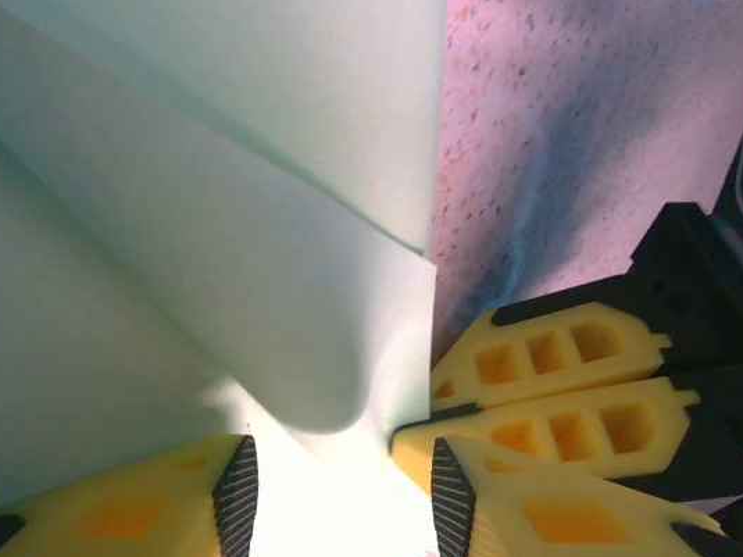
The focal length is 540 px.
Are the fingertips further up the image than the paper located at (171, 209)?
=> No.
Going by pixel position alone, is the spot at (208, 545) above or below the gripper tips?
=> In the picture, the spot at (208, 545) is below the gripper tips.
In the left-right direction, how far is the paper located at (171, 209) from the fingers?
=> Estimate: 2.1 cm left.
